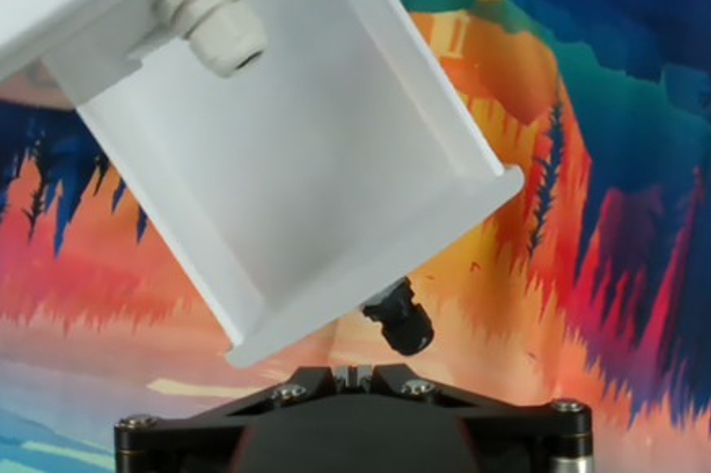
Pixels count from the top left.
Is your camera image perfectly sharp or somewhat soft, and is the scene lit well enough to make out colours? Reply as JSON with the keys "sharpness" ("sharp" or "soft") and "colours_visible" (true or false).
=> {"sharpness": "soft", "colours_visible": true}
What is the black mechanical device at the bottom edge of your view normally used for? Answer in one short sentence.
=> It is a gripper, normally used for grasping and holding objects.
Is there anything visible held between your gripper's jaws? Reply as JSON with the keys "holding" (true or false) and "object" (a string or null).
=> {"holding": false, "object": null}
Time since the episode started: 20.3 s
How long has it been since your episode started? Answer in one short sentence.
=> It has been 20.3 s since the episode started.
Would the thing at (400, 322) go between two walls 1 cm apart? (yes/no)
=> no
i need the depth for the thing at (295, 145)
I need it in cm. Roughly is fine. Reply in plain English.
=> 43 cm.
